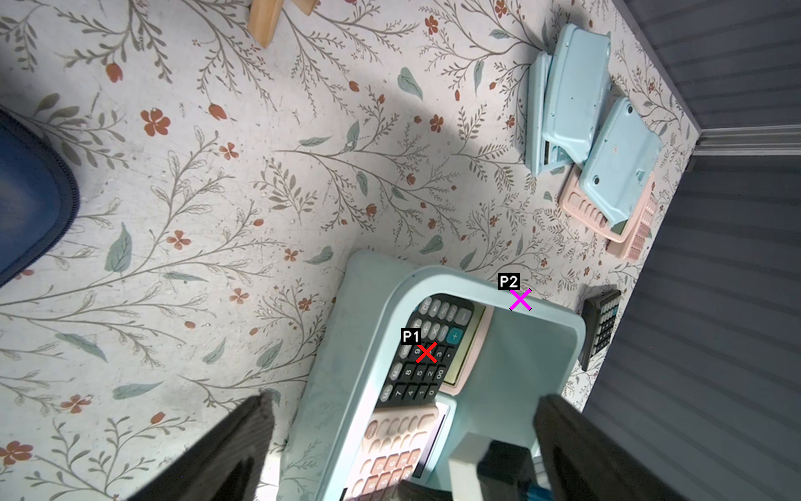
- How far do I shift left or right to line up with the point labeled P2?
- Right: 9 centimetres.
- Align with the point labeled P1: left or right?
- Right.
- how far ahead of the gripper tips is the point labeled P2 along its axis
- 10 centimetres.
